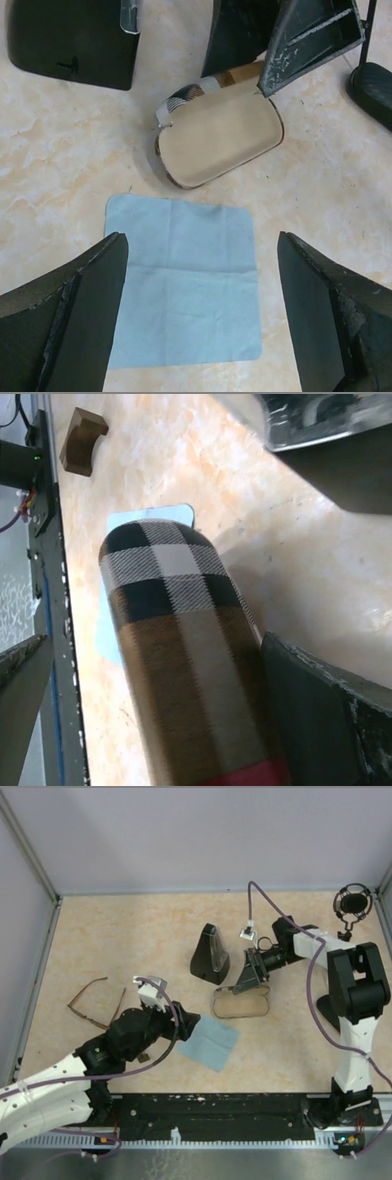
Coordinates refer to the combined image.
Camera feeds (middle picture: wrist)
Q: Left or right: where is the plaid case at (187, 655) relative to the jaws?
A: right
